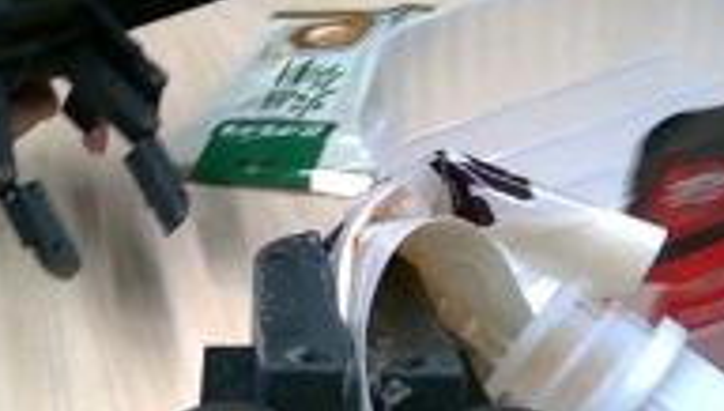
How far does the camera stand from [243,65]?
1.722 feet

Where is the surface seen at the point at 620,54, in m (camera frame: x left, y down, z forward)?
(-0.113, -0.067, 0.390)

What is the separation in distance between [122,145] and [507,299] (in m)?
0.403

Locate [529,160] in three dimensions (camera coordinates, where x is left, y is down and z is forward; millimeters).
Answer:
(-70, -19, 368)

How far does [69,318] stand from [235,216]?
9.7cm

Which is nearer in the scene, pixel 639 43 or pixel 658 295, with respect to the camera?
pixel 658 295

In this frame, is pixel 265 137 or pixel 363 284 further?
pixel 265 137

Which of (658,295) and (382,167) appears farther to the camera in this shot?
(382,167)

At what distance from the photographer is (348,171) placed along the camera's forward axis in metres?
0.415

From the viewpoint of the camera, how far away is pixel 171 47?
0.569 meters

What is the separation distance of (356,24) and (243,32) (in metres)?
0.096

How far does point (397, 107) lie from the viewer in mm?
364

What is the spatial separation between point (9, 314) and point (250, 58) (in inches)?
9.28

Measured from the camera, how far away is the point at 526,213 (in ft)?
0.403

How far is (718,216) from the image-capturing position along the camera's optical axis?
228 millimetres

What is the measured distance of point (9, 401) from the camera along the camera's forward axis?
0.332 meters

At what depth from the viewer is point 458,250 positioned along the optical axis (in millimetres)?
111

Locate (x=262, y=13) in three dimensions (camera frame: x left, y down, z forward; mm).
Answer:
(73, -138, 590)

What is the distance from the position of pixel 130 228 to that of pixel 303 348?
14.00 inches

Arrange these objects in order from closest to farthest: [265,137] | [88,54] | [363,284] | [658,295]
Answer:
1. [363,284]
2. [658,295]
3. [88,54]
4. [265,137]

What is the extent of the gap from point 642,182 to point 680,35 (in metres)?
0.191

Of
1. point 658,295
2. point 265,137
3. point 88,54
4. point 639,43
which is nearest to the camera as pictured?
point 658,295

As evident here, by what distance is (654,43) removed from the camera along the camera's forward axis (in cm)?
37.8
